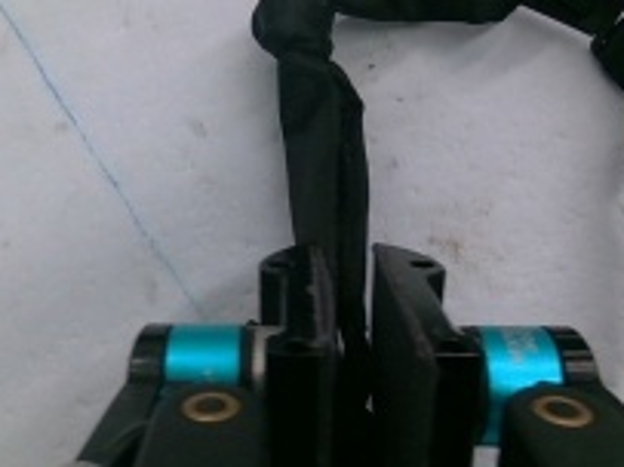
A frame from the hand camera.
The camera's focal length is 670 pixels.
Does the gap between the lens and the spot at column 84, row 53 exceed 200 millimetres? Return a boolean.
False
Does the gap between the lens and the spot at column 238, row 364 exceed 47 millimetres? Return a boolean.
True
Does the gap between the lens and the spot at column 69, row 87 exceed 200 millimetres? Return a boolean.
False
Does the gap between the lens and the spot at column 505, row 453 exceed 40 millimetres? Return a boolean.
True
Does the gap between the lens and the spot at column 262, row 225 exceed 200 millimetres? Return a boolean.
False
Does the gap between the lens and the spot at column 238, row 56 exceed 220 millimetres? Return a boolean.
False
